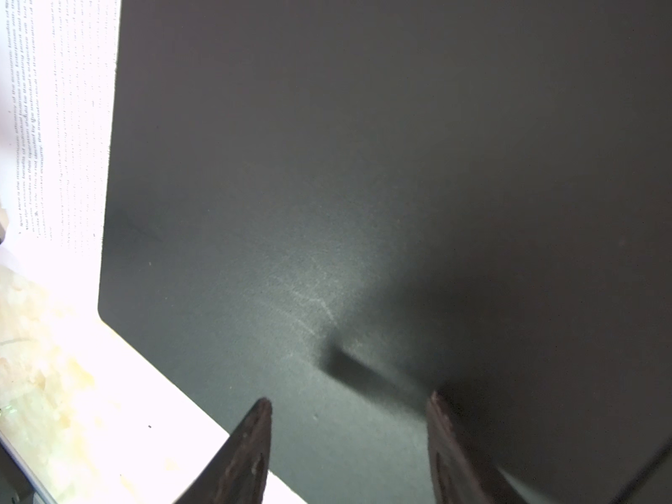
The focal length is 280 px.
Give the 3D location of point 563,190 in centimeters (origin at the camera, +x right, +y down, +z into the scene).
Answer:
(5.5, -1.4, 6.6)

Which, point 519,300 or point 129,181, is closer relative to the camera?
point 519,300

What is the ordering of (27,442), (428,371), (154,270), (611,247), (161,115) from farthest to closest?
(27,442) > (154,270) > (161,115) > (428,371) > (611,247)

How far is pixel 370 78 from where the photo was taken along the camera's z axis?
81mm

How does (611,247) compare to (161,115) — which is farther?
(161,115)

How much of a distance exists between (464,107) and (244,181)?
3.03 inches

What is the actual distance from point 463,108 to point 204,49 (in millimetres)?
93

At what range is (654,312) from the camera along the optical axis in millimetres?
63

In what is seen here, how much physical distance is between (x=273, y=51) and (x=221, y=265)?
77mm

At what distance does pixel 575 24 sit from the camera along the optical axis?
2.38 inches

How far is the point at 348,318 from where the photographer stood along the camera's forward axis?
99mm

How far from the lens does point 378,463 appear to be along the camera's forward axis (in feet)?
0.340

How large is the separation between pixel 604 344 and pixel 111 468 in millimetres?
288

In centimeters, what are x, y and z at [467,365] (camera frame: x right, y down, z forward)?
(4.0, 3.2, 8.3)

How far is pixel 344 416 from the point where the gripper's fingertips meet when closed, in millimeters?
14

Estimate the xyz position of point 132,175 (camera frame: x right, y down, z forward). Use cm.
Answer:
(-9.4, -3.3, 13.4)

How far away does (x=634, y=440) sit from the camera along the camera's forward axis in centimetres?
6.8

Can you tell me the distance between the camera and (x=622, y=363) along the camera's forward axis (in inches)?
2.63

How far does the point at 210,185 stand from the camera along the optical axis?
0.376 feet

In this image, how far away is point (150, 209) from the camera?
133 mm

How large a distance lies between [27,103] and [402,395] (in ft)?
0.779

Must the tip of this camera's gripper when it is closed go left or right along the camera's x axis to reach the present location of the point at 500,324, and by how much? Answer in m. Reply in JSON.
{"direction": "right", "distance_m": 0.043}

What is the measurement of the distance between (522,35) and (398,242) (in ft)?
0.183

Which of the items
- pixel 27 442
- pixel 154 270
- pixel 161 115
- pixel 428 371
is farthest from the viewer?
pixel 27 442

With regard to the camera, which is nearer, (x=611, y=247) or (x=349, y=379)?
(x=611, y=247)

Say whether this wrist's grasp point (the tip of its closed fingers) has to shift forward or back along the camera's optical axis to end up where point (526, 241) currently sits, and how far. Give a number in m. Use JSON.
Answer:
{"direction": "back", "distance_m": 0.023}

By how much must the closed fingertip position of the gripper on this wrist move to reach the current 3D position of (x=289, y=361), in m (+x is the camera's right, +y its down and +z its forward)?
(-0.021, -0.010, 0.020)
